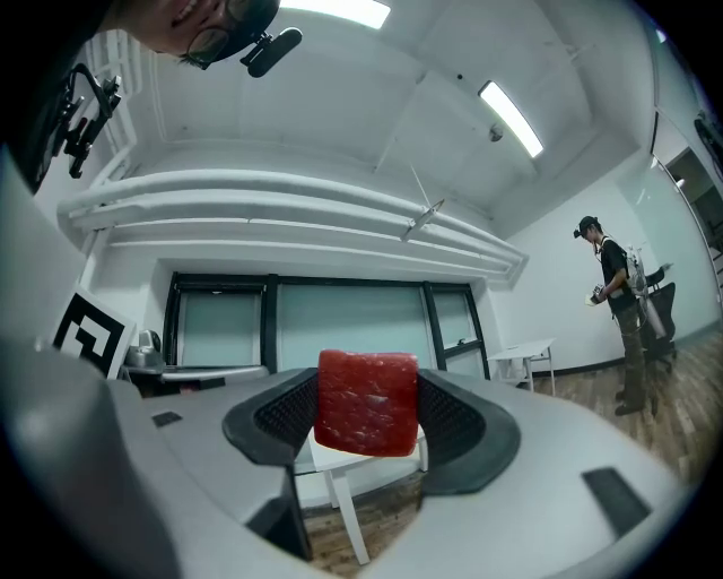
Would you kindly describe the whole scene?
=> A gripper holds a dark red, meat-like block in a white room with a wood-look floor. Behind it are dark-framed windows, with thick white pipes running above them. One person leans in at the upper left, and another stands on the right wearing a cap and a backpack-like pack.
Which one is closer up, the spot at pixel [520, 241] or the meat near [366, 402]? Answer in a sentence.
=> Measured from the camera, the closer of the spot at pixel [520, 241] and the meat near [366, 402] is the meat near [366, 402].
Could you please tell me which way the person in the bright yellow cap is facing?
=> The cap is black; they face left.
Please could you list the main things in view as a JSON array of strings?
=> ["gripper", "red block", "people", "windows", "pipes", "ceiling lights", "white tables", "black-and-white square marker", "chair"]
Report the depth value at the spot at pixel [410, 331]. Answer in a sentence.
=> The depth at the spot at pixel [410, 331] is 1.81 m.
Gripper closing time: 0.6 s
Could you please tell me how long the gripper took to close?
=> 0.6 s
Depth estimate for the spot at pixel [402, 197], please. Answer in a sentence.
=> The picture puts the spot at pixel [402, 197] at a depth of 1.93 m.
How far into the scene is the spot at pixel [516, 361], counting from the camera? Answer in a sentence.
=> Looking through the camera, the spot at pixel [516, 361] is about 1.87 m away.
